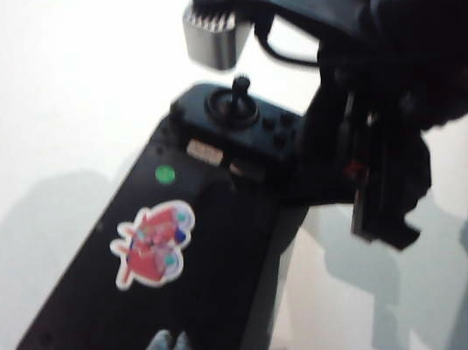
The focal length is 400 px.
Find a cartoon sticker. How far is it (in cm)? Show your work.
Location: (153, 243)
Edge pixels: (111, 252), (189, 240)
Size in the image = √((189 - 111)² + (252 - 240)²) = 79 px
True size ≈ 3.6 cm
Depth = focal length · true size / size in the image = 400 · 3.6 / 79 = 18.2 cm
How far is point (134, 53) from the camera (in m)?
0.281
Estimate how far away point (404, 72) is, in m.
0.153
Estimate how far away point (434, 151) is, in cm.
32.3
